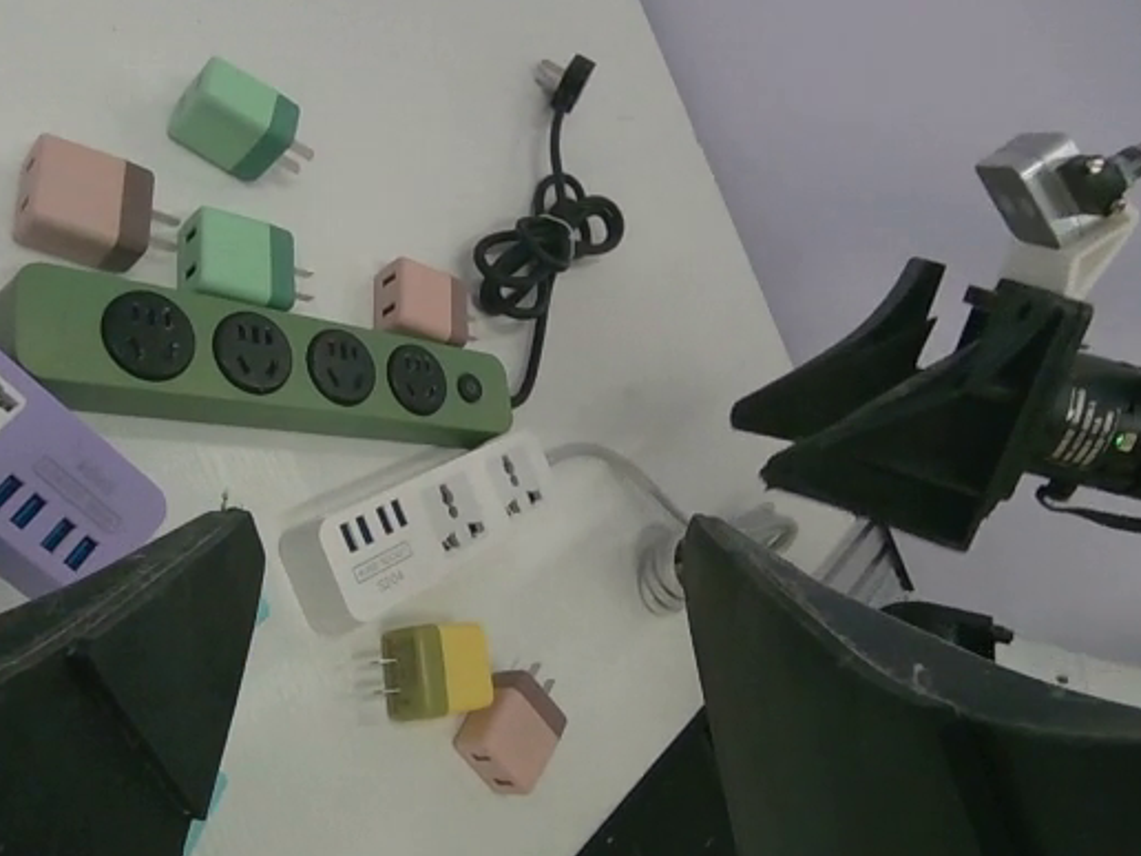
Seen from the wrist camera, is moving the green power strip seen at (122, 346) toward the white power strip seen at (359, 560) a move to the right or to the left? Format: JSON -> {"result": "right"}
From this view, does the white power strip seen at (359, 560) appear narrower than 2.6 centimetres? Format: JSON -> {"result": false}
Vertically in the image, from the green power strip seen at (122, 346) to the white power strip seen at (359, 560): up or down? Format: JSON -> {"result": "down"}
